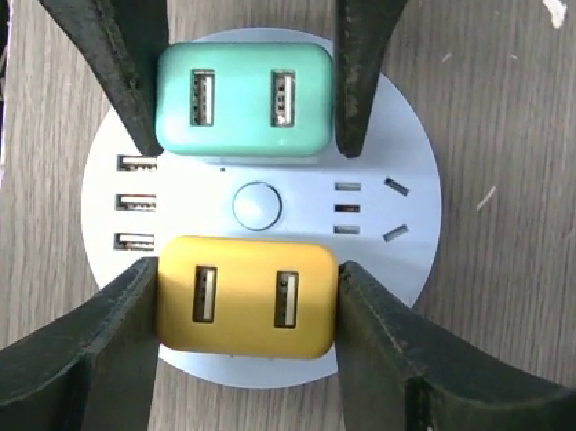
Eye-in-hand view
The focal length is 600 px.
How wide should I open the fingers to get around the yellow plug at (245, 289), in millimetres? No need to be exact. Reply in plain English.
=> About 25 mm across.
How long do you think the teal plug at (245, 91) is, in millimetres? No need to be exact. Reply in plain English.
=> around 38 mm
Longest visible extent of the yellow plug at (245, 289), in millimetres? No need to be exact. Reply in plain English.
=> I make the yellow plug at (245, 289) about 39 mm.
